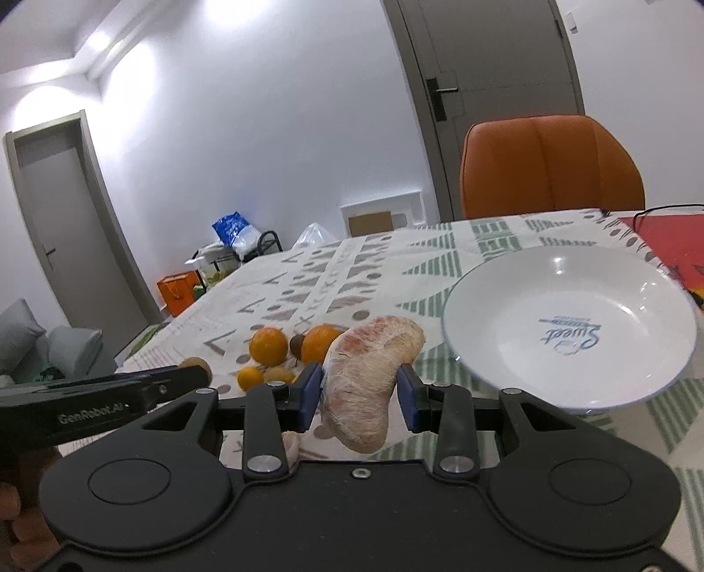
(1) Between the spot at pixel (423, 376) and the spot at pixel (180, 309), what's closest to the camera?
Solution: spot at pixel (423, 376)
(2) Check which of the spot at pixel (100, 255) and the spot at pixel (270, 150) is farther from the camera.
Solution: spot at pixel (100, 255)
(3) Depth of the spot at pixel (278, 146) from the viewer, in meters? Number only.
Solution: 1.76
